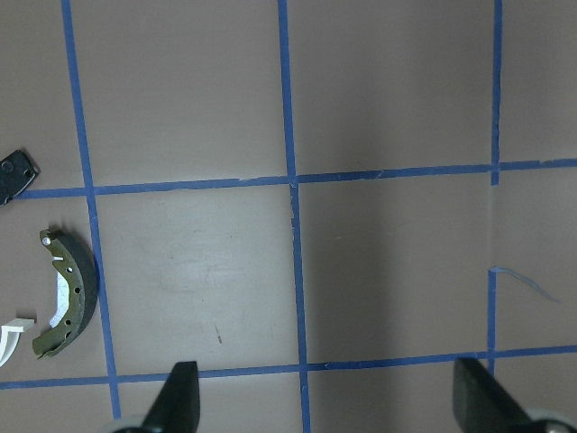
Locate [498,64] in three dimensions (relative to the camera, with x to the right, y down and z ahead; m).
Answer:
(0.237, -0.176, 0.478)

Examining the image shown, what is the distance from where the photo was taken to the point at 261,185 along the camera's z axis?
1.612ft

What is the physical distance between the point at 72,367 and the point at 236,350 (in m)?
0.205

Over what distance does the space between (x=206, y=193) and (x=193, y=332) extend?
173 mm

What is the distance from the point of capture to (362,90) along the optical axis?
47.8 centimetres

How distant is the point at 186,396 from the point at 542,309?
530 millimetres

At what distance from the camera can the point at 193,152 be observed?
48.4 centimetres

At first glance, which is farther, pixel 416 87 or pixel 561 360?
pixel 561 360

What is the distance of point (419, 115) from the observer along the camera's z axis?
0.484 meters

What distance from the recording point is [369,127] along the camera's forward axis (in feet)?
1.590

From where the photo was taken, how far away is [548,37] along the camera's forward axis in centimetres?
47.5

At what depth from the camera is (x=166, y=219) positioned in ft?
1.623

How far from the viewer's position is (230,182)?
0.490 metres

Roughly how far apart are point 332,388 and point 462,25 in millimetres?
459

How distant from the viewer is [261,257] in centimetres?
50.4

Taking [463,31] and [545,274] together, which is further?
[545,274]

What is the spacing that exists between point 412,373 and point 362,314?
0.102 meters

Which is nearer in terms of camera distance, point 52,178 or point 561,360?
point 52,178

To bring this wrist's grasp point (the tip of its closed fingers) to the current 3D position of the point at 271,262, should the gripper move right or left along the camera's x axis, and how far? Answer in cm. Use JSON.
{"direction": "left", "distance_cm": 3.5}

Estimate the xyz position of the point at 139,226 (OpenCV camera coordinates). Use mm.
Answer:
(-179, 10, 495)

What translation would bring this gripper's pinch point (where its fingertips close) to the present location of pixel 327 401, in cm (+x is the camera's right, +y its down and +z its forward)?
(3.5, 17.7, 37.3)

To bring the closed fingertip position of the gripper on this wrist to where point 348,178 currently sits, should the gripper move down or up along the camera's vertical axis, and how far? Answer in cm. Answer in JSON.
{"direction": "up", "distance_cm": 10.5}

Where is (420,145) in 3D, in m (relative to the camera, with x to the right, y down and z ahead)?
(0.152, -0.085, 0.489)

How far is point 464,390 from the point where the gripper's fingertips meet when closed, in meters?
0.051

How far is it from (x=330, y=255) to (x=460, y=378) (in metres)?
0.367
